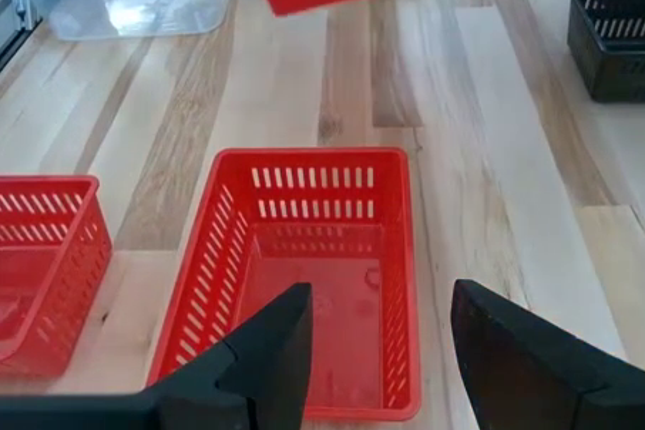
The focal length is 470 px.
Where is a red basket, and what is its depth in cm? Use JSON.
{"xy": [306, 211], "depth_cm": 29.8}
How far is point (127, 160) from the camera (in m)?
0.364
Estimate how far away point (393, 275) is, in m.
0.244
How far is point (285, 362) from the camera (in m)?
0.075
